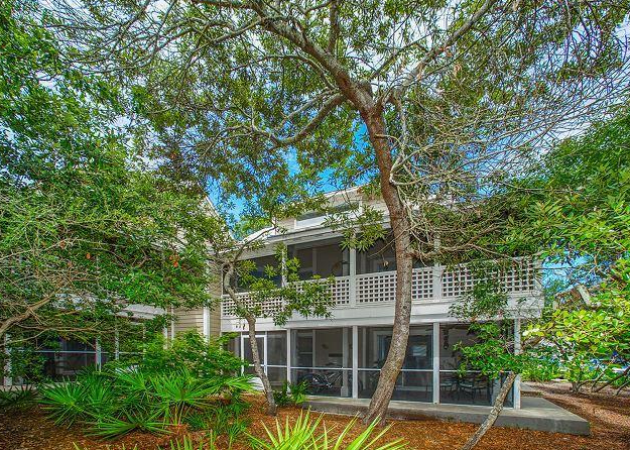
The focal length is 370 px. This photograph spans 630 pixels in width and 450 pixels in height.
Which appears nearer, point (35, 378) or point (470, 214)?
point (470, 214)

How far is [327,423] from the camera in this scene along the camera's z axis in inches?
312

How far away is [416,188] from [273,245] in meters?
8.43

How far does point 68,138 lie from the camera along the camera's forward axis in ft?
18.3

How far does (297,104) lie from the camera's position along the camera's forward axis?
33.3 ft

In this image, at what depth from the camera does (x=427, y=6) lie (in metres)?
7.57

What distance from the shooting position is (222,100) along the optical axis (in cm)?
975

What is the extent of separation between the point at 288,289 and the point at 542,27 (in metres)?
7.90

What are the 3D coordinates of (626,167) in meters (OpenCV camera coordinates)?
(4.13, -0.76, 4.93)

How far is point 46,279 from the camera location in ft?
14.9

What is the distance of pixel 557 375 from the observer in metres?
4.26

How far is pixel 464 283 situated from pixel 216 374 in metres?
6.99

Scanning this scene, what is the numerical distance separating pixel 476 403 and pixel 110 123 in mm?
10914

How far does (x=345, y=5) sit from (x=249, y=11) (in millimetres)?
2238

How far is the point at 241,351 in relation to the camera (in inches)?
572

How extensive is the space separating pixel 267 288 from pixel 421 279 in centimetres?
457

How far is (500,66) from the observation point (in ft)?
22.2

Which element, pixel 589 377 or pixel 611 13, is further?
pixel 611 13

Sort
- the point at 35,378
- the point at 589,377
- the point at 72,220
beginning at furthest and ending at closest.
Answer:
the point at 35,378 → the point at 72,220 → the point at 589,377

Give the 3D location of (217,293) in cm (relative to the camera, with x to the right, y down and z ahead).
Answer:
(-439, 305, 1656)

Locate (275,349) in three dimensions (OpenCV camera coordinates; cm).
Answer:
(-149, 470, 1394)

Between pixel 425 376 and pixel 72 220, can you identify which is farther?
pixel 425 376

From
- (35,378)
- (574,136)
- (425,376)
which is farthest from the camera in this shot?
(425,376)
